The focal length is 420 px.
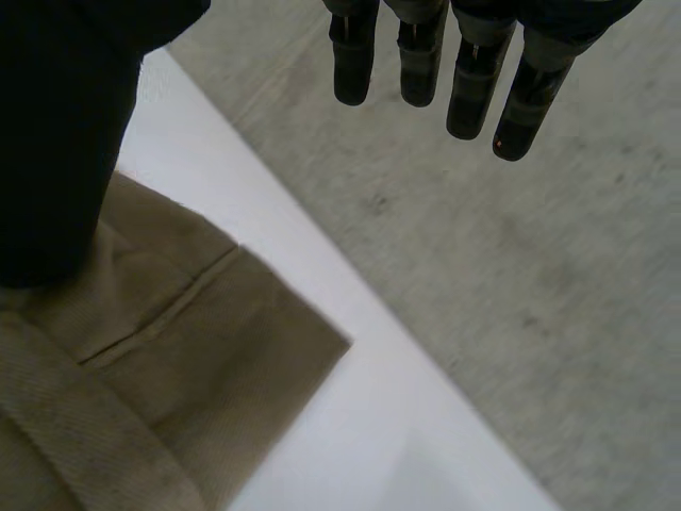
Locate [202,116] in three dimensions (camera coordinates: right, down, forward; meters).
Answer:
(-0.148, -0.150, 0.462)

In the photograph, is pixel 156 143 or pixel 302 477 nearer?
pixel 302 477

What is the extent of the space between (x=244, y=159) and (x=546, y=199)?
0.322 m

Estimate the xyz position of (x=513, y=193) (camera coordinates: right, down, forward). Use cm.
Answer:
(18.3, -6.1, 43.2)

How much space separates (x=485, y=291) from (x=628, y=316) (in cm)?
13.3

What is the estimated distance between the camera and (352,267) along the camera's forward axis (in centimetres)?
48.9

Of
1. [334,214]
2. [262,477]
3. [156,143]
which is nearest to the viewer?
[262,477]

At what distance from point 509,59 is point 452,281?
23.8 centimetres

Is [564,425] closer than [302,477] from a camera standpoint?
No

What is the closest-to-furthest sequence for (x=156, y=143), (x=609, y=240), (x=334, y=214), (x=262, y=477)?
(x=262, y=477)
(x=156, y=143)
(x=609, y=240)
(x=334, y=214)

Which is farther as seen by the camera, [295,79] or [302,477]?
[295,79]

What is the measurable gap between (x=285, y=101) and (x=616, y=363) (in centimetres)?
45.9

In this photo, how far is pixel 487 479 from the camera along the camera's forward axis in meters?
0.331

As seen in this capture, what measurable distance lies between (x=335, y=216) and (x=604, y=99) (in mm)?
297

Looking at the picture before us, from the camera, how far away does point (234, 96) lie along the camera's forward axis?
1.756 ft

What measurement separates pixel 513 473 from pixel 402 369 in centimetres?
15.8

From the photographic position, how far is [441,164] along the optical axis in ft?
1.493

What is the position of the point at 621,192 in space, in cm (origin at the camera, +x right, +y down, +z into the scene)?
(27.5, -5.8, 40.0)

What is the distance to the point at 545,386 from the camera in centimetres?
42.8

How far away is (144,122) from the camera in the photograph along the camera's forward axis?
316 mm

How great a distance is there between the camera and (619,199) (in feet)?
1.316

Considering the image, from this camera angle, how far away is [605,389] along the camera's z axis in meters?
0.410

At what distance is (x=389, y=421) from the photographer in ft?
0.903
